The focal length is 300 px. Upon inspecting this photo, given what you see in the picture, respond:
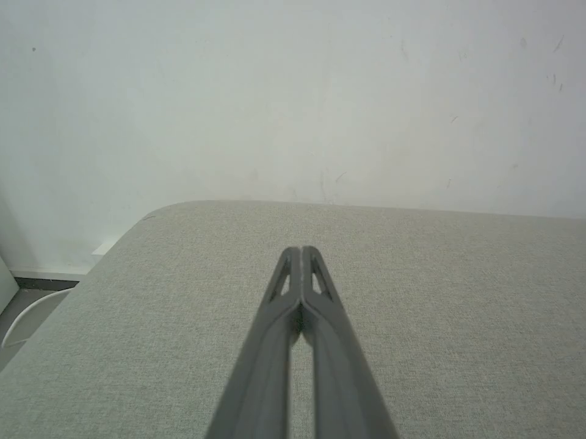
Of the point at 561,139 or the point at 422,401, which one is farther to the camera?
the point at 561,139

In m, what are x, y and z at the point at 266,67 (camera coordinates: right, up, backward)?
(-0.045, 0.258, -0.505)

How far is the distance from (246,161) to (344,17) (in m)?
0.305

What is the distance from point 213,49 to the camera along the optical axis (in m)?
0.494

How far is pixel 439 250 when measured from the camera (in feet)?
1.145

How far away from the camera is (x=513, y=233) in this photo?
387mm

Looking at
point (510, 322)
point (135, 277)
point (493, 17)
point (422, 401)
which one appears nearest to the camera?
point (422, 401)

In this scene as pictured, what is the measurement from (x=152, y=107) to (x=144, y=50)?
95 millimetres

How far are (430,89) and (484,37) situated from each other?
11.2cm

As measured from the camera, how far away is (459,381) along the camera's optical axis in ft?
0.702

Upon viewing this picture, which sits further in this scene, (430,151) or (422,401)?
(430,151)

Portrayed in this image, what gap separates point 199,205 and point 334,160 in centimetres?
27.2

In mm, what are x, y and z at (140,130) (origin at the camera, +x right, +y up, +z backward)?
(-291, 171, -581)

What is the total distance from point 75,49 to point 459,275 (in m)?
0.677

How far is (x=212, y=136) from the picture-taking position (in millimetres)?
581

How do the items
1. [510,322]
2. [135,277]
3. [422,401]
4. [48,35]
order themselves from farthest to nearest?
[48,35]
[135,277]
[510,322]
[422,401]

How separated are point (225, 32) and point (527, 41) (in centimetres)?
49.3

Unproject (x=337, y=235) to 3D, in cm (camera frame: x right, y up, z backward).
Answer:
(5.7, -2.1, -38.6)

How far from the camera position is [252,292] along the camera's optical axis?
30.1cm

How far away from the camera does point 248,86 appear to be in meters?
0.525

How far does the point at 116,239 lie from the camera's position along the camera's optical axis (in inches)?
28.99

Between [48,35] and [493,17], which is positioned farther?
[48,35]

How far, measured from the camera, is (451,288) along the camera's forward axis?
29.2 centimetres
